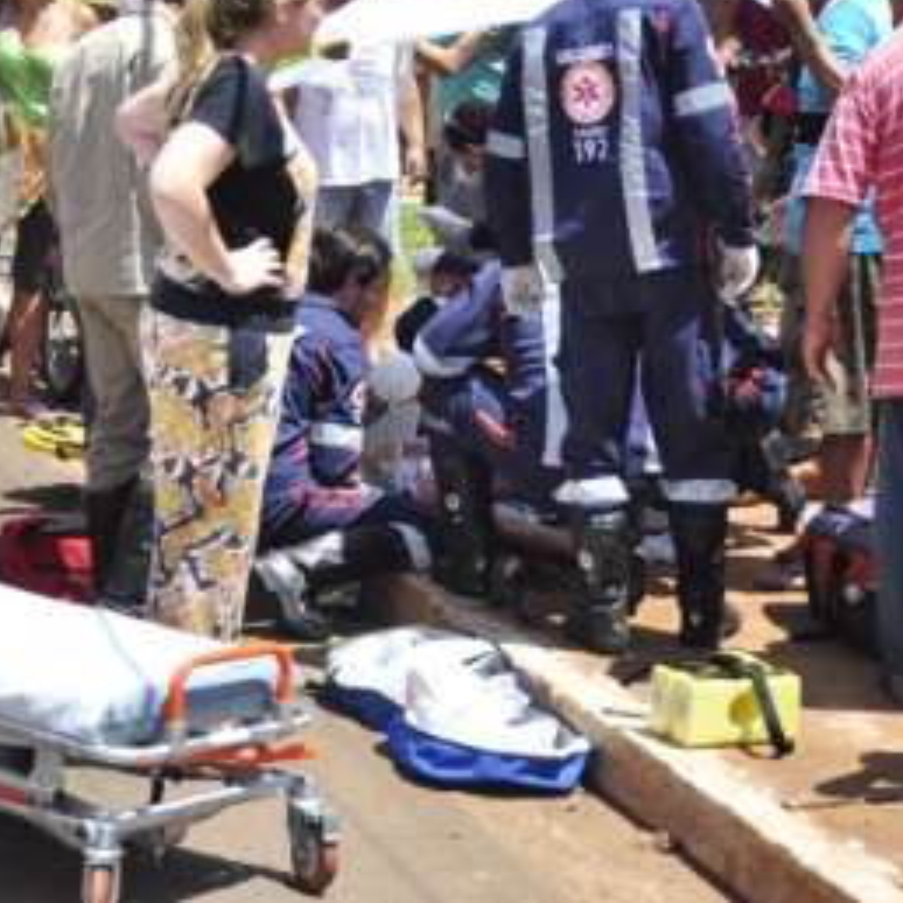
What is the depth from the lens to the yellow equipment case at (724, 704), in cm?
577.7
